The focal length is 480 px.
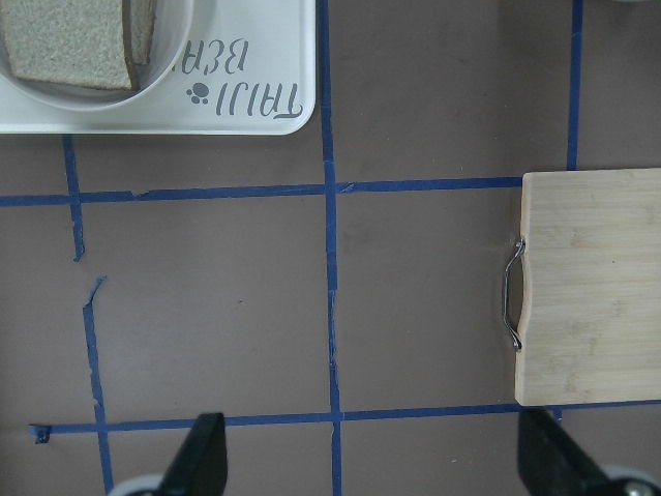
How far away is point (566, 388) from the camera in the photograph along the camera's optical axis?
49.1 cm

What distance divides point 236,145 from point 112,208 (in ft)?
0.441

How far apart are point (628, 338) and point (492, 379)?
0.142m

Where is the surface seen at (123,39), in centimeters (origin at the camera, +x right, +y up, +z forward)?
(-17.6, 17.7, 40.6)

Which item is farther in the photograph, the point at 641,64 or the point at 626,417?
the point at 626,417

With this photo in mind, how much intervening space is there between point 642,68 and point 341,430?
1.538ft

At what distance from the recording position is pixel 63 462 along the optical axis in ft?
1.669

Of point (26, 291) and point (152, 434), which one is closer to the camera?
point (26, 291)

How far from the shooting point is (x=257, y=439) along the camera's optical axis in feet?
1.672

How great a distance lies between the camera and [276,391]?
0.500 m

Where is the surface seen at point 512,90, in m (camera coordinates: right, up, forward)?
(0.174, 0.150, 0.452)

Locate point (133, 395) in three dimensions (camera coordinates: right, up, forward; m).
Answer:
(-0.202, -0.151, 0.496)

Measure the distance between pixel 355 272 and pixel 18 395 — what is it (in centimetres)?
36.8

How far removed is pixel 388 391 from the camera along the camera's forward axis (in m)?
0.503

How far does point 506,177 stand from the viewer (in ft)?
1.529

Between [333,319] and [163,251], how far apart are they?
0.181 meters

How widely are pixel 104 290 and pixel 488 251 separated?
1.258 feet

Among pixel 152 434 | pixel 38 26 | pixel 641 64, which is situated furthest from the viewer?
pixel 152 434

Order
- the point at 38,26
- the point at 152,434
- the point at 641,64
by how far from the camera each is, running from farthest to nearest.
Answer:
the point at 152,434
the point at 641,64
the point at 38,26

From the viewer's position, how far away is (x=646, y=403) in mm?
509

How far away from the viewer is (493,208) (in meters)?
0.471

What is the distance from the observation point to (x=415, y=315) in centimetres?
48.9

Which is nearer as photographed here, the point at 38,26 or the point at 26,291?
the point at 38,26
